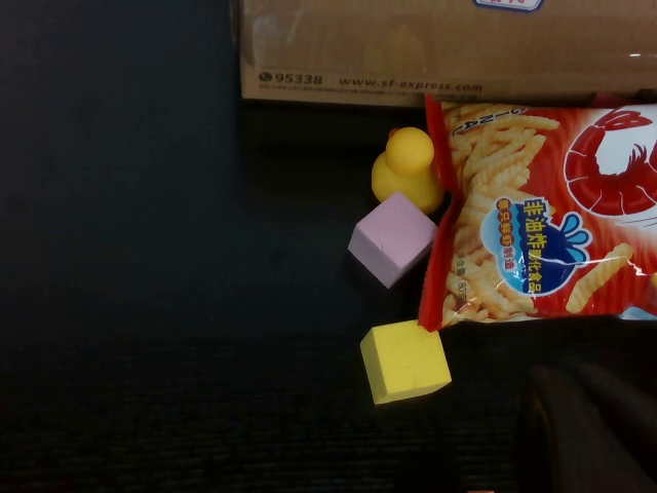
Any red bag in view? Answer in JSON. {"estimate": true}
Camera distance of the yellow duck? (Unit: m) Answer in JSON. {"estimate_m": 0.366}
